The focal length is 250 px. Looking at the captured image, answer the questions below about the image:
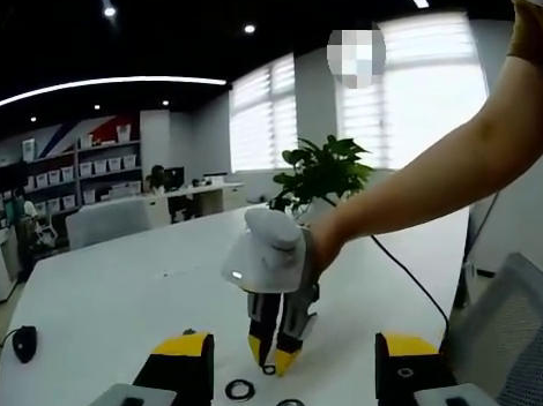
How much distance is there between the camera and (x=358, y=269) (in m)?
0.54

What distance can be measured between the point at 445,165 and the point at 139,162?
4963mm

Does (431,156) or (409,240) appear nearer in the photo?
(431,156)

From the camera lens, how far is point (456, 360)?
0.685 feet

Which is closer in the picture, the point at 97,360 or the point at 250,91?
the point at 97,360

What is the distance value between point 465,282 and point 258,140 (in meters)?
3.43

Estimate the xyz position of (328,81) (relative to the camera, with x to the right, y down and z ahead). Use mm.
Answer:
(655, -1480, 2625)

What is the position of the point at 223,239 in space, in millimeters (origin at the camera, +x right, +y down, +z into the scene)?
(-172, 127, 854)

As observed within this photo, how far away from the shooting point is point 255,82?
3617mm

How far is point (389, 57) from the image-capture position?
6.630ft

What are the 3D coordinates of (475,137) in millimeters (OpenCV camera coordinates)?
(218, -80, 191)

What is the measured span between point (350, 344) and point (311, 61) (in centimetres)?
321.2

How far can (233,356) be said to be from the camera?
0.28 meters

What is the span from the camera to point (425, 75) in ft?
5.88

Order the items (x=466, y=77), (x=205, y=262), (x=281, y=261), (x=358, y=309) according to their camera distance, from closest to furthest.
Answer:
(x=281, y=261)
(x=358, y=309)
(x=205, y=262)
(x=466, y=77)

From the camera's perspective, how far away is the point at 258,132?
3.72 meters

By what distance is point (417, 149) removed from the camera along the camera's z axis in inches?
79.80

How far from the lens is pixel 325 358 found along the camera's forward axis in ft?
0.89

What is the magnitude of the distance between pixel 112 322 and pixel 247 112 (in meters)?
3.90

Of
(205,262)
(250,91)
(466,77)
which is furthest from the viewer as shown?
(250,91)

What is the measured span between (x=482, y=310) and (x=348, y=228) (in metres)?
0.25

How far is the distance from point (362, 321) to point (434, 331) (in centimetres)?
12.5

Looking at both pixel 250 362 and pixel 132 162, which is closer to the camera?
pixel 250 362
